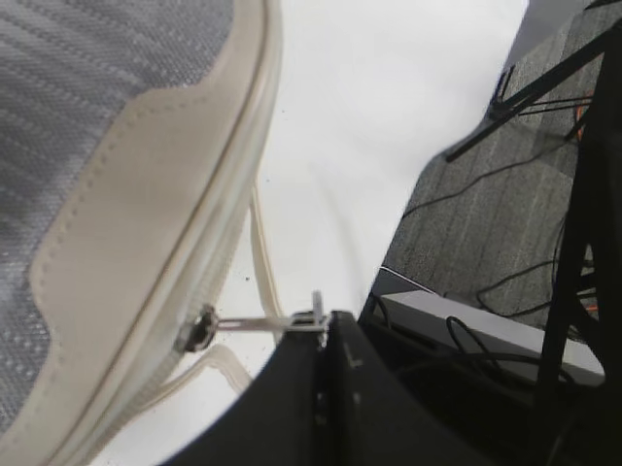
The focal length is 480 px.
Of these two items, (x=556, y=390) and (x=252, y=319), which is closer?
(x=252, y=319)

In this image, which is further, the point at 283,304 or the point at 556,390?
the point at 556,390

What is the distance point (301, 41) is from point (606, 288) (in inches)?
10.61

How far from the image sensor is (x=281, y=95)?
0.970 ft

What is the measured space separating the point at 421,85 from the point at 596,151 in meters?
0.13

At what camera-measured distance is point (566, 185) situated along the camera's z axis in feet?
4.12

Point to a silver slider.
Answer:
[199, 331]

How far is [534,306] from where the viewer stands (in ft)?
3.81

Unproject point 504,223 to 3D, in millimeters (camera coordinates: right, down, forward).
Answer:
(480, 17, 1189)

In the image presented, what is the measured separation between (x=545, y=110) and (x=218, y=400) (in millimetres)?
1285

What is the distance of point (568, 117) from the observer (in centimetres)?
129.6

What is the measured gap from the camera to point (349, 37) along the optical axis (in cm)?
31.4

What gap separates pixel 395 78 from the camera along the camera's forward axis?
317 mm

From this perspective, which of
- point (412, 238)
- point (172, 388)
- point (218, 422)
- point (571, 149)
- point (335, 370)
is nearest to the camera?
point (218, 422)

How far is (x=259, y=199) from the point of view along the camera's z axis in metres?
0.28

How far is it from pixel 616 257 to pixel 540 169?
1016mm

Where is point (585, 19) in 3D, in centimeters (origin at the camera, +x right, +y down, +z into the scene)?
(78.8, -56.7, 138.5)

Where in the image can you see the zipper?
(255, 146)

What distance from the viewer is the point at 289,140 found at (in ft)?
0.96
